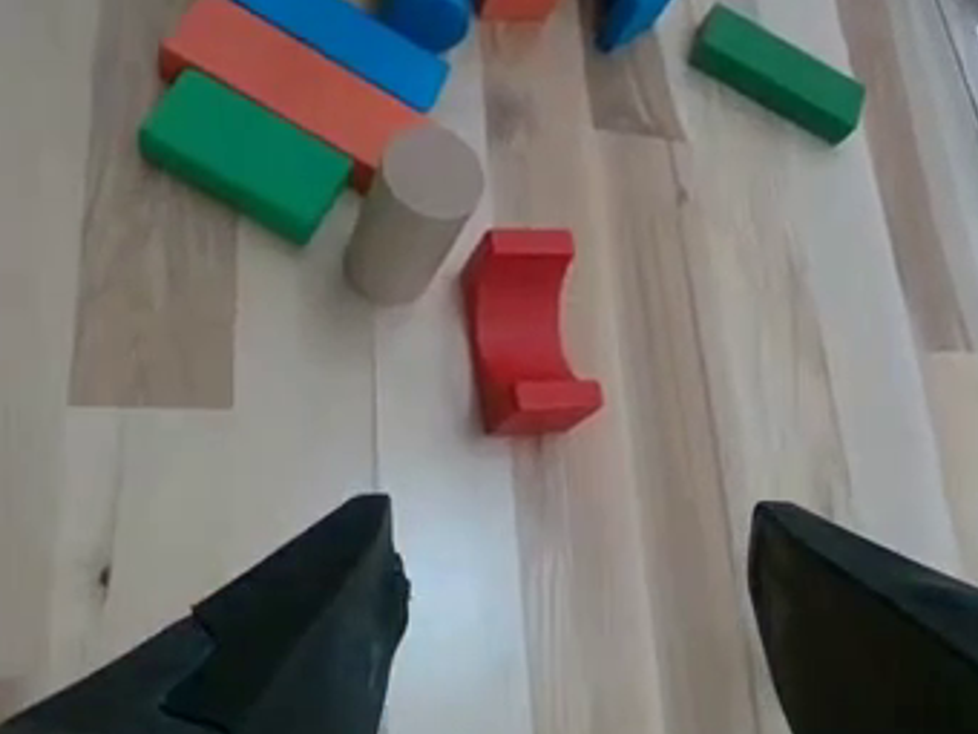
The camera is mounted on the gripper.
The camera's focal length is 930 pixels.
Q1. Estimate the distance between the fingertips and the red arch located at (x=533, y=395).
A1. Measured at the fingertips, my distance to the red arch located at (x=533, y=395) is 17.1 cm.

